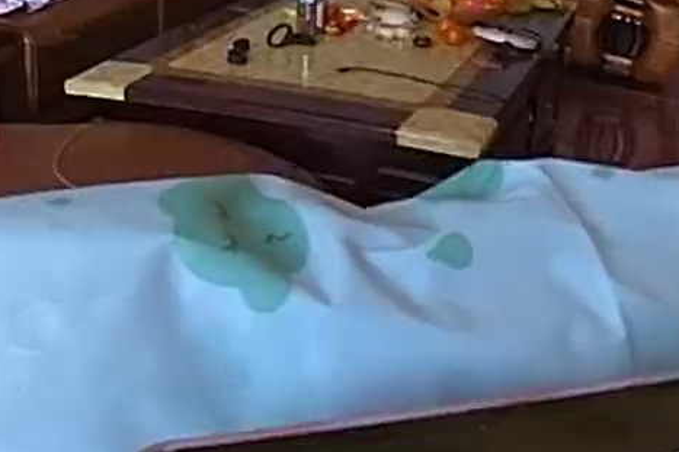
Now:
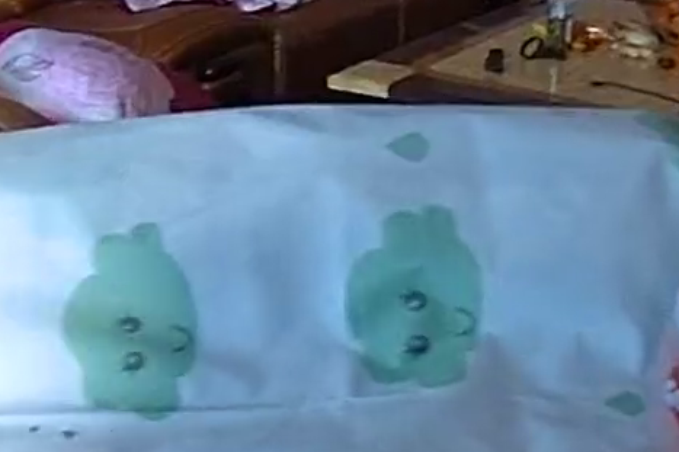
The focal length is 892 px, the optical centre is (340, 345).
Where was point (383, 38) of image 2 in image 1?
[137, 32]
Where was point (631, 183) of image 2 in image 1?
[122, 299]
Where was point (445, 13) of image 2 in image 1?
[207, 0]
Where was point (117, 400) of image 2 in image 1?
out of view
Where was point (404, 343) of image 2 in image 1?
out of view
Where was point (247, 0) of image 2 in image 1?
out of view
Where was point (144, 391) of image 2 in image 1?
out of view
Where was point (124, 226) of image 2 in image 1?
out of view
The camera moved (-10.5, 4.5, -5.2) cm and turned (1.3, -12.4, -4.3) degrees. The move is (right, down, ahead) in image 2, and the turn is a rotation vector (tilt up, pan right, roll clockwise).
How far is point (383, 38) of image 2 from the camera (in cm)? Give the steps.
Same point in image 1: (137, 32)
Lens distortion: too large to triangulate
Depth by eye: about 264.9 cm
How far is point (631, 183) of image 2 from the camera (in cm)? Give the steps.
Same point in image 1: (122, 299)
Lens distortion: too large to triangulate
Depth by eye: about 28.9 cm
